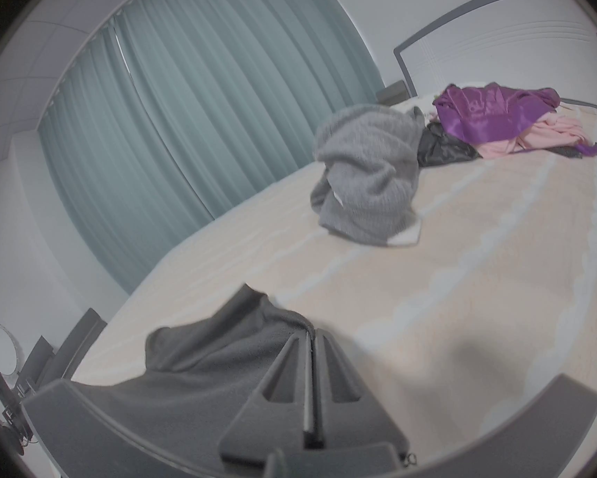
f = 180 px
Let me check the distance from the point at (164, 304) to the point at (282, 127). Answer in millimeters. About 1238 mm, straight-line.
Please tell me whether the point at (451, 189) or the point at (340, 89) is farther from the camera. Probably the point at (340, 89).
What's the as-the-crow-flies distance from the point at (451, 189) to the point at (340, 89) (millimeters)? Around 1408 mm, point to point.
Range to the point at (238, 180) (millimeters)? About 1256 mm from the camera.
Depth estimate for the point at (272, 264), please. Answer in millimeters. 225 mm or so.
I want to know how far the point at (282, 127) is from the camera. Answer in millimeters. It's about 1138 mm away.
How far from the camera would you say the point at (164, 304) is (millimeters)? The point at (164, 304) sits about 313 mm away.
depth from camera for the point at (321, 143)
Answer in millimeters. Maybe 229 mm.
